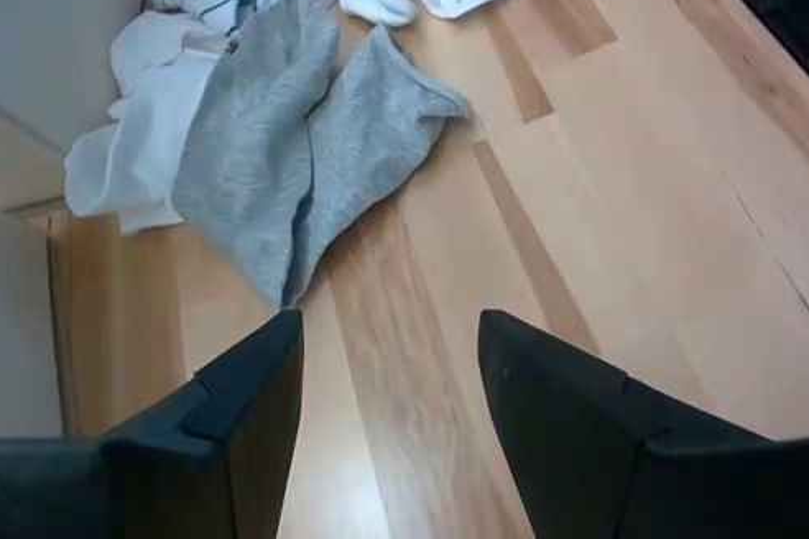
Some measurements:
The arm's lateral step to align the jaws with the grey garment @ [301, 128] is 3.2 cm left.
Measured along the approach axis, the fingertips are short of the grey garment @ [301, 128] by 20.5 cm.
